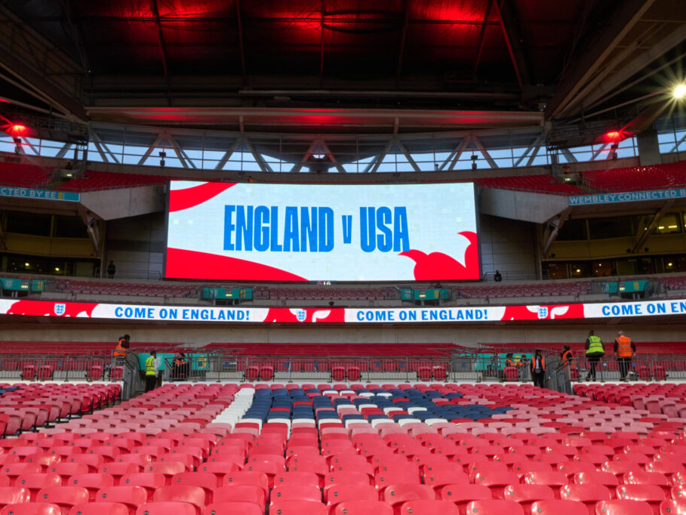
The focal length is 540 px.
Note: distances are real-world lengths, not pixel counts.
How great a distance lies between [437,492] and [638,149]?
35.9 meters

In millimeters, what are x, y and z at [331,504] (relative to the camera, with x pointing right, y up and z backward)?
(-96, -2083, -4585)

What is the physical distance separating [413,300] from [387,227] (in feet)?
15.4

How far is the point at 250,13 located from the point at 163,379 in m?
21.0

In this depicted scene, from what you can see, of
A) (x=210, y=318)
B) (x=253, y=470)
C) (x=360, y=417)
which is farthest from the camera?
(x=210, y=318)

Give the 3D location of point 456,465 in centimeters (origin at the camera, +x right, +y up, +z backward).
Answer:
(124, -227, -597)

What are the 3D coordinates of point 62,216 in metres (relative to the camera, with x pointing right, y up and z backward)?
(-18.25, 2.67, -34.99)

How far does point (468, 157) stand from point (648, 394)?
25186 mm

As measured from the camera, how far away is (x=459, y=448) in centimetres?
709

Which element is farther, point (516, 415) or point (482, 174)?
point (482, 174)

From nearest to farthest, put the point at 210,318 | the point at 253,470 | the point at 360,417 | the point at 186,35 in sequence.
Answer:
the point at 253,470 < the point at 360,417 < the point at 210,318 < the point at 186,35

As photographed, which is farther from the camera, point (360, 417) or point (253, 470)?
point (360, 417)

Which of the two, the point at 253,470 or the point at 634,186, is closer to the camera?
the point at 253,470

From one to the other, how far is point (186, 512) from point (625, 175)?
35.0 meters

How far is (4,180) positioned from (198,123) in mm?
11545

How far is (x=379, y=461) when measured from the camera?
247 inches

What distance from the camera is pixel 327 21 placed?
3061 cm

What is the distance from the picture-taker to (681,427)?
8.82 meters

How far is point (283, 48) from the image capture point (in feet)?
108

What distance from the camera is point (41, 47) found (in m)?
31.5

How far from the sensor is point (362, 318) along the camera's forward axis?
2762 cm

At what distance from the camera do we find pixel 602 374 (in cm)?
1803

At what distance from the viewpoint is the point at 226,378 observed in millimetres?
19942
